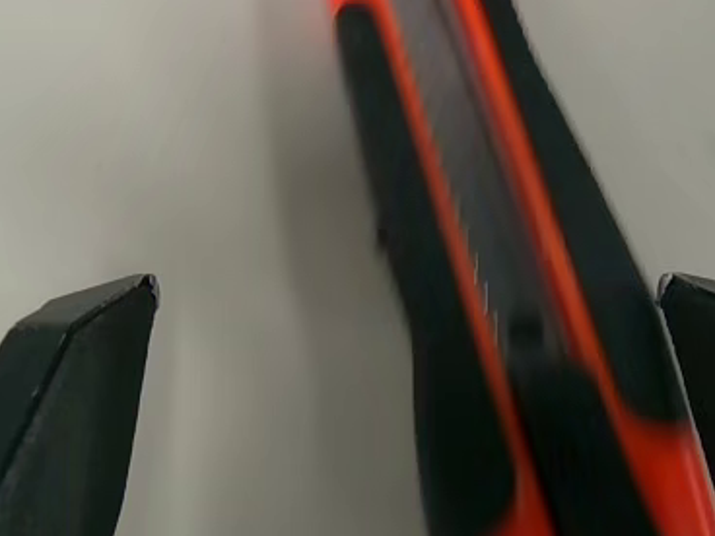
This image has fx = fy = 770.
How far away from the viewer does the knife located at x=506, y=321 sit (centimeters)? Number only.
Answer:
9.7
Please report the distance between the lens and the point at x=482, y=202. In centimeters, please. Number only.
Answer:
10.5
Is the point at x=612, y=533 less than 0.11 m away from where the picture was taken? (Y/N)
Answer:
Y
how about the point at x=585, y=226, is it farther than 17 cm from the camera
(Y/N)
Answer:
N
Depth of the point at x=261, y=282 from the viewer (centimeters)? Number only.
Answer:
12.4
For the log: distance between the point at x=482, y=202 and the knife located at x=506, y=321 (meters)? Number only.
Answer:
0.018
